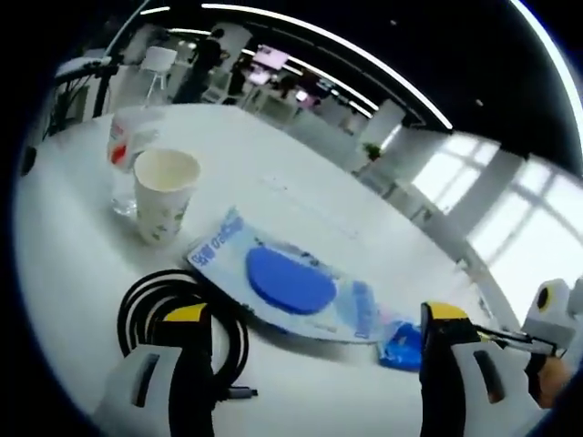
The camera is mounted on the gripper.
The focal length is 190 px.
Report the point-to-point distance between the surface at <362, 363> and the surface at <426, 87>. (Unit: centimeters) Just the number.
443.6
Report the point-to-point distance between the surface at <359, 193> and the surface at <466, 144>. (Unit: centimeters) Just the number.
378.0
Report the point-to-point distance between the surface at <333, 345> and the surface at <194, 146>. (Unit: centimeters) Just the number.
44.2
Let me know the depth of the surface at <362, 363>. (Unit: centimeters) Just the number.
18.7
Tell me which of the surface at <333, 345> and the surface at <426, 87> sits nearer to the lens.
surface at <333, 345>
